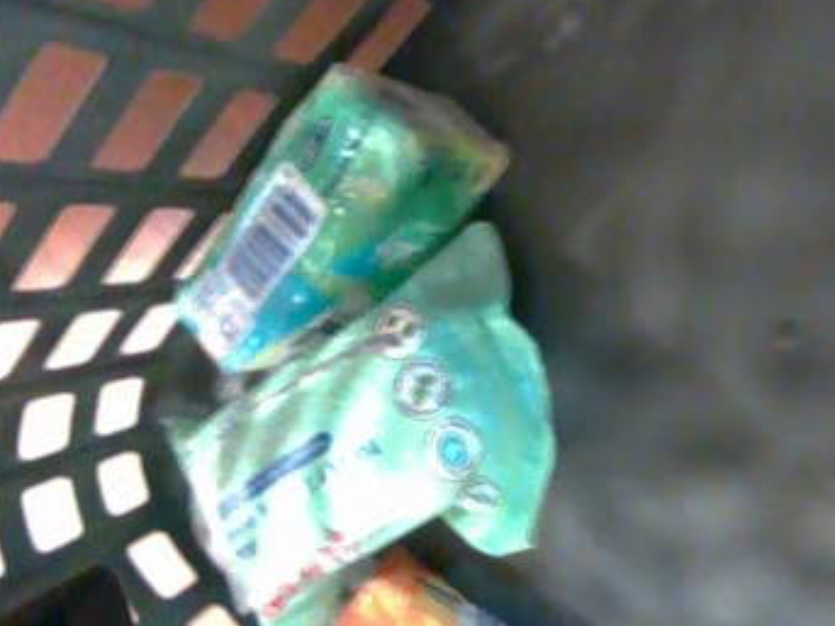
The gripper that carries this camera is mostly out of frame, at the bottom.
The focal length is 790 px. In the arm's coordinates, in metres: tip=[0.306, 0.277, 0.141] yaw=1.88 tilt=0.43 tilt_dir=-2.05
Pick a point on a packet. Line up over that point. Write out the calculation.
Packet: pixel (373, 176)
Where the gripper would land: (664, 389)
Gap right in the image: about -0.059 m
Gap up in the image: about 0.053 m
Image right, in the arm's axes = (cos(yaw), sin(yaw)) = (cos(1.88), sin(1.88)) = (-0.304, 0.953)
Image up, in the arm's axes = (-sin(yaw), cos(yaw)) = (-0.953, -0.304)
Move = gap right * image right + gap up * image up = -0.059 * (-0.304, 0.953) + 0.053 * (-0.953, -0.304) = (-0.033, -0.072) m
Goal = tip + move = (0.306, 0.277) + (-0.033, -0.072) = (0.273, 0.205) m
Distance to move = sqrt((-0.033)^2 + (-0.072)^2) = 0.079 m
Lined up before the move (within 0.02 m)? 0.079 >= 0.02, so no
